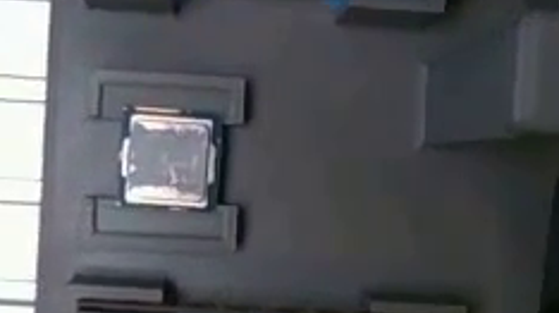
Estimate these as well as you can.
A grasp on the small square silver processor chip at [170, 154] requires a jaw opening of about 3.5 cm.
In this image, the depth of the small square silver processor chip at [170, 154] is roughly 34.3 cm.
